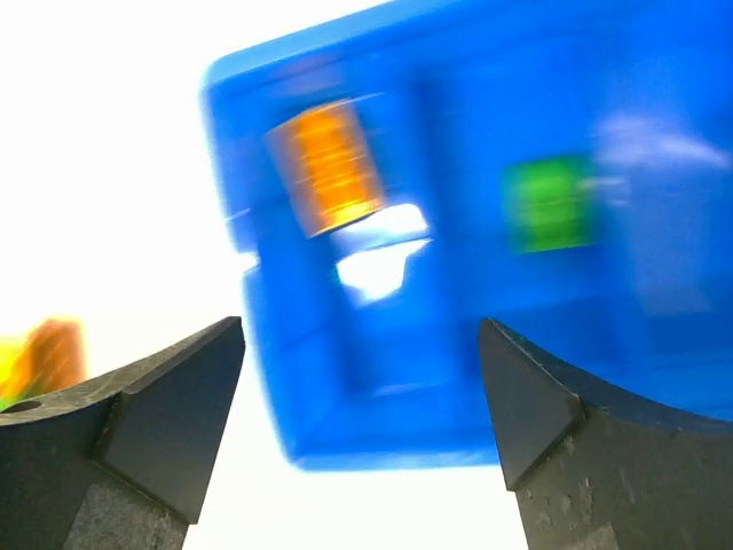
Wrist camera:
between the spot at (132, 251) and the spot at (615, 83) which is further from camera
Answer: The spot at (132, 251).
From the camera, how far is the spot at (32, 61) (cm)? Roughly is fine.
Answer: Approx. 32 centimetres.
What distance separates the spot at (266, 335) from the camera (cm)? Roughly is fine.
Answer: Approx. 21 centimetres.
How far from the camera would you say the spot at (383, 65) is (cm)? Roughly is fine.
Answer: Approx. 22 centimetres.
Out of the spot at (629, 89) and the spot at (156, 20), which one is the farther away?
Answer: The spot at (156, 20).
